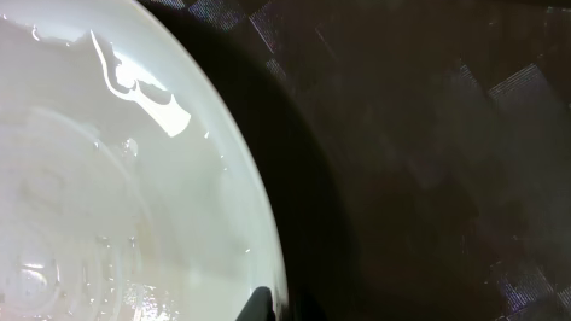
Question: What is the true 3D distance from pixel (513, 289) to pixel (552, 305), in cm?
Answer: 1.0 cm.

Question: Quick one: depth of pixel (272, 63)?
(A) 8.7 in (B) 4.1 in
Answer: B

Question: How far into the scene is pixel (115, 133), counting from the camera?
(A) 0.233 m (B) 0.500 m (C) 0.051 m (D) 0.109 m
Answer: D

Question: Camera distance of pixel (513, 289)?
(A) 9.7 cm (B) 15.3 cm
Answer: A

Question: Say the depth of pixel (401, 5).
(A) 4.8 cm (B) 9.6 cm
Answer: B

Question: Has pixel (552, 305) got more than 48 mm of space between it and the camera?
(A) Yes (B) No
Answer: A

